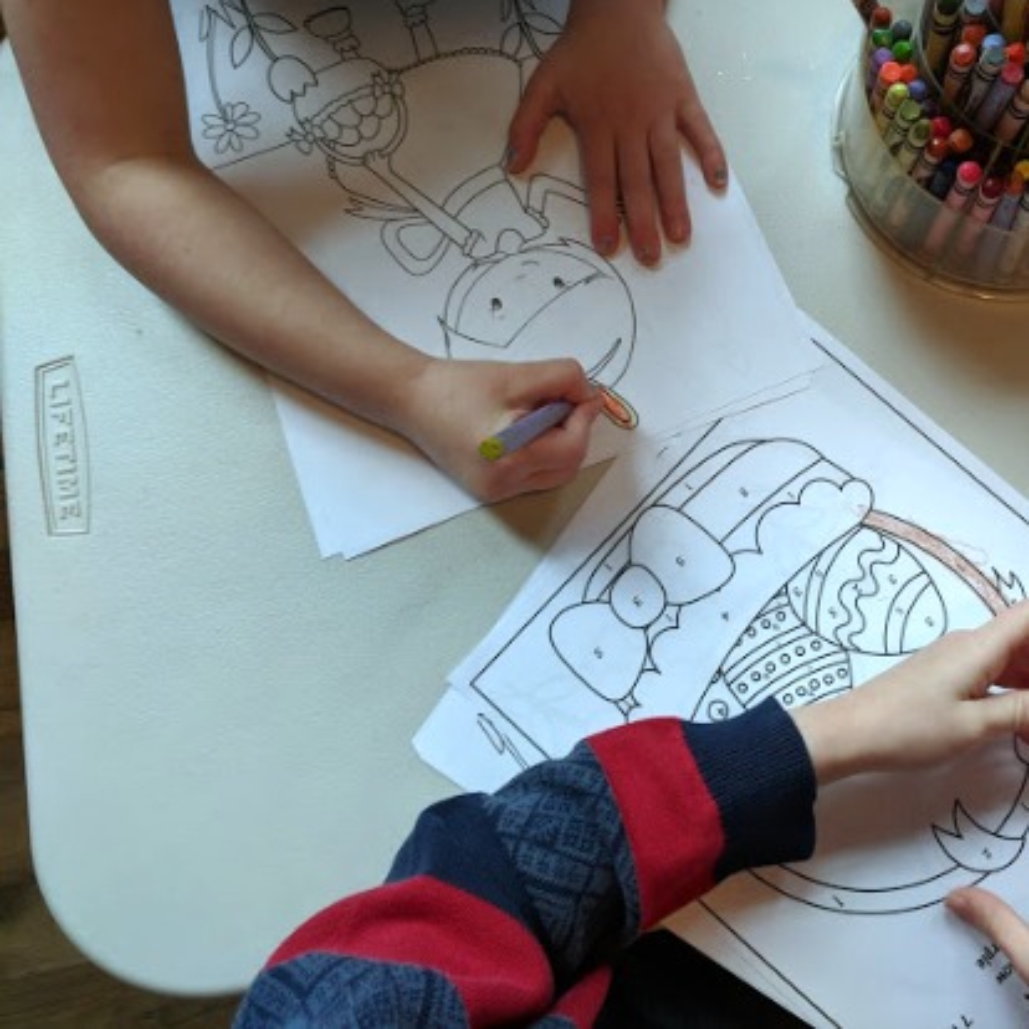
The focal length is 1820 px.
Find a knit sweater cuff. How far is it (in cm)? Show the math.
Pixel: (756, 786)
Edges: (744, 714), (774, 861)
Apparent size = sqrt((774 - 744)^2 + (861 - 714)^2) = 150 px
Physical size ≈ 6.8 cm
Depth = focal length * physical size / apparent size = 1820 * 6.8 / 150 = 82.5 cm
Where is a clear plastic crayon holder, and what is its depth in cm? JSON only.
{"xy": [948, 227], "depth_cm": 88.6}
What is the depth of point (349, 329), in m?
0.86
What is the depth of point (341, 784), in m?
0.82
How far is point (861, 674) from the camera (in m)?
0.86
